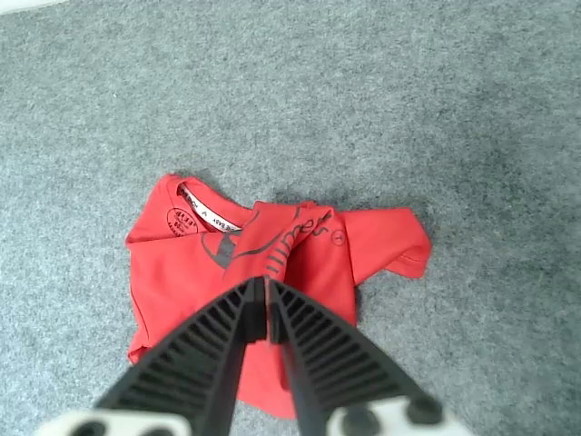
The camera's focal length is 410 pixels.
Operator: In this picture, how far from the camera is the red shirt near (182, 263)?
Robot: 33.2 cm
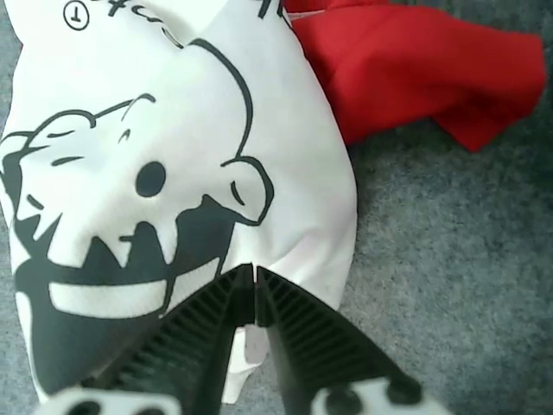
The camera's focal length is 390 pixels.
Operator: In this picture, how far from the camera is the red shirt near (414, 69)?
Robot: 15.1 cm
